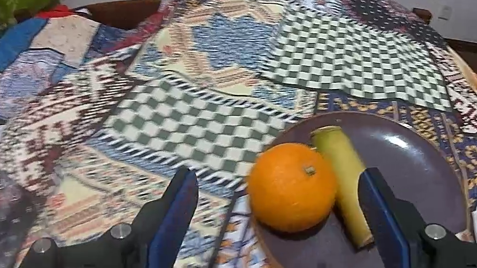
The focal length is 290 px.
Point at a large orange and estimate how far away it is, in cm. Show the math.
Location: (290, 181)
Edge pixels: (249, 196), (335, 178)
Span in pixels = sqrt((335 - 249)^2 + (196 - 178)^2) = 88 px
Real span: about 6.3 cm
Depth = focal length * real span / span in pixels = 290 * 6.3 / 88 = 20.8 cm
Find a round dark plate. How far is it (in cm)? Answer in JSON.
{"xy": [319, 262], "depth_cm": 18.9}
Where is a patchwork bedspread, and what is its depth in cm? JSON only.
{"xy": [253, 52], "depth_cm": 40.9}
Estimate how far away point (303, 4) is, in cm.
50.7
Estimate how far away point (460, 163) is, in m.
0.271
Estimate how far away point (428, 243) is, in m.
0.067
